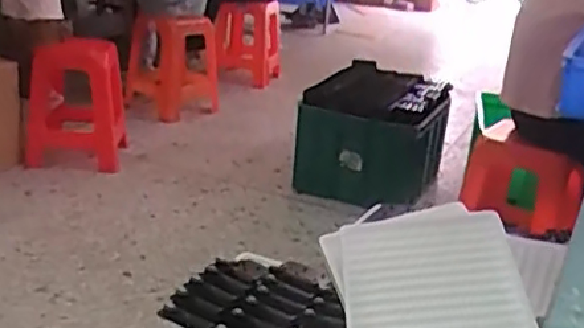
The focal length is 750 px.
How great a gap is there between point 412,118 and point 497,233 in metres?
1.326

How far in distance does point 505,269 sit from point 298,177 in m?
1.738

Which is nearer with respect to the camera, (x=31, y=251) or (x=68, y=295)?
(x=68, y=295)

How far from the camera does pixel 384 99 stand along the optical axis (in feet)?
8.518

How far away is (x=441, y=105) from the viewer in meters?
2.756

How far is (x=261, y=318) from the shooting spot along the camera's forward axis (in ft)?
4.399

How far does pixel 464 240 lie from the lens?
129.8 centimetres

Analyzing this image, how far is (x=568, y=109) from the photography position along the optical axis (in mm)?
1478

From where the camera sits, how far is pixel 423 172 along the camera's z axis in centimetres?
282.5

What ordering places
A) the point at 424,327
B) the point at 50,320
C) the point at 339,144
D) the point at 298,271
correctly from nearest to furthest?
the point at 424,327 → the point at 298,271 → the point at 50,320 → the point at 339,144

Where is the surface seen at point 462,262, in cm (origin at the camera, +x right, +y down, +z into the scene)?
(28.8, 16.7, 127.0)

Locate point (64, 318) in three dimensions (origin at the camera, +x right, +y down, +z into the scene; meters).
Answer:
(-0.612, 0.415, 2.001)

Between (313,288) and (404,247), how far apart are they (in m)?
0.211

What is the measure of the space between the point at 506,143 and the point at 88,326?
130.6cm

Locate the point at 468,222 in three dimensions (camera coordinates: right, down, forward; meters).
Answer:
(0.307, 0.104, 1.318)

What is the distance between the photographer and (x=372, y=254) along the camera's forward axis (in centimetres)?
130.6

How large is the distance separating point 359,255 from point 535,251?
14.48 inches

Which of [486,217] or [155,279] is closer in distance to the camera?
[486,217]

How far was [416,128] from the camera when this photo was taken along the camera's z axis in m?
2.610

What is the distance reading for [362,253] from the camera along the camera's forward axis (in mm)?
1310

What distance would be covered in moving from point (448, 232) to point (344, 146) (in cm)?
140.1

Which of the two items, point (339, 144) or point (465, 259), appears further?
point (339, 144)

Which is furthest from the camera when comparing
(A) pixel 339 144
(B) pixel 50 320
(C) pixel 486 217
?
(A) pixel 339 144
